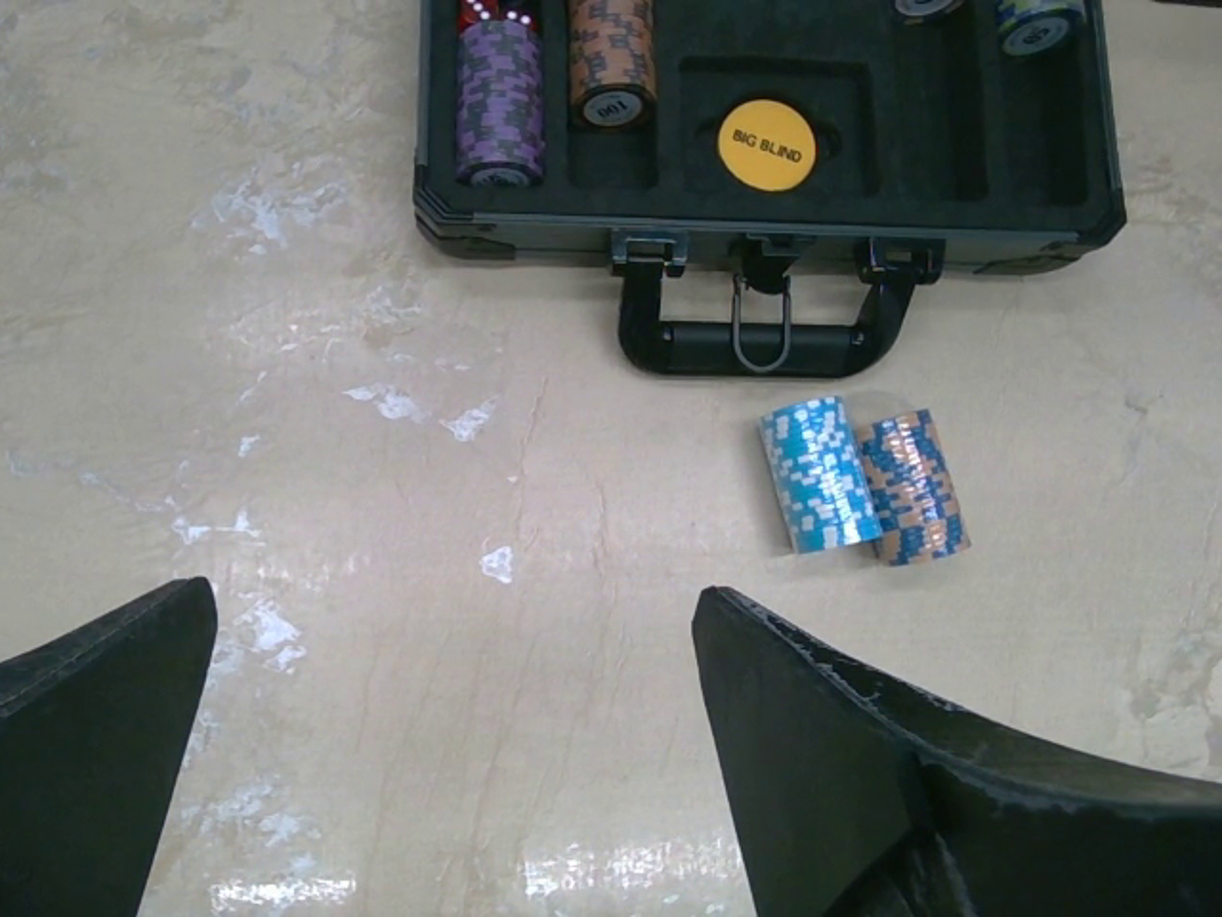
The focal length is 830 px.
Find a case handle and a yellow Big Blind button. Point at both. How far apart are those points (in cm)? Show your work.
Case handle: pixel (676, 348), depth ~ 39.4 cm
Yellow Big Blind button: pixel (766, 134), depth ~ 39.7 cm
Offset across the image ~ 11.3 cm
Depth offset = 39.7 - 39.4 = 0.3 cm
Distance = sqrt(offset across the image**2 + depth offset**2) = sqrt(11.3**2 + 0.3**2) = 11.3 cm
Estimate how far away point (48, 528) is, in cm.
38.8
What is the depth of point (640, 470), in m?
0.41
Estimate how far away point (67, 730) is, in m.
0.10
